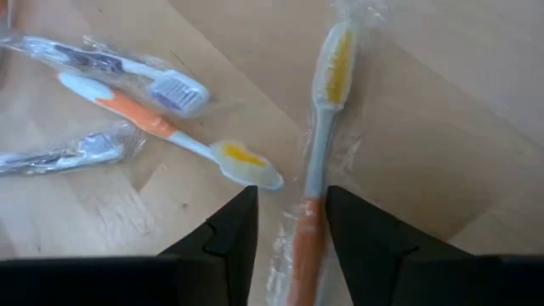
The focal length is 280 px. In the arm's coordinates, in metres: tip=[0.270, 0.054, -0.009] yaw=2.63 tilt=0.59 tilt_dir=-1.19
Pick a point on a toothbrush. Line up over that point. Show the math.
Toothbrush: at (246, 167)
Going straight down, the gripper lands at: (300, 196)
Gap right in the image ≈ -0.024 m
Gap up in the image ≈ 0.012 m
Image right, in the arm's axes = (cos(yaw), sin(yaw)) = (cos(2.63), sin(2.63)) = (-0.872, 0.490)
Image up, in the arm's axes = (-sin(yaw), cos(yaw)) = (-0.490, -0.872)
Move = gap right * image right + gap up * image up = -0.024 * (-0.872, 0.490) + 0.012 * (-0.490, -0.872) = (0.015, -0.022) m
Goal = tip + move = (0.270, 0.054) + (0.015, -0.022) = (0.285, 0.032) m
Distance to move = sqrt(0.015^2 + (-0.022)^2) = 0.027 m
Lined up already (within 0.02 m)? 0.027 >= 0.02, so no
